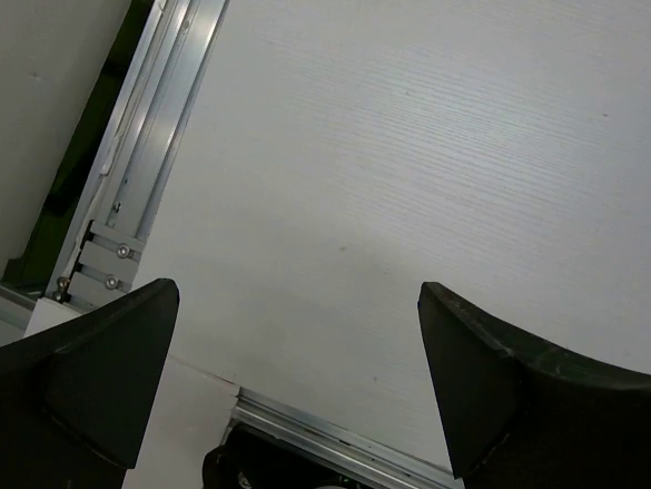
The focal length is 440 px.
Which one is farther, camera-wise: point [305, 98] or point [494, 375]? Point [305, 98].
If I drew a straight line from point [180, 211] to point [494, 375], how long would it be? 31.1 centimeters.
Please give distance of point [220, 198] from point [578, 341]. 29.5 centimeters.
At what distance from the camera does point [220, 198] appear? 35.1 centimeters.
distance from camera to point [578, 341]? 33.0 centimeters.
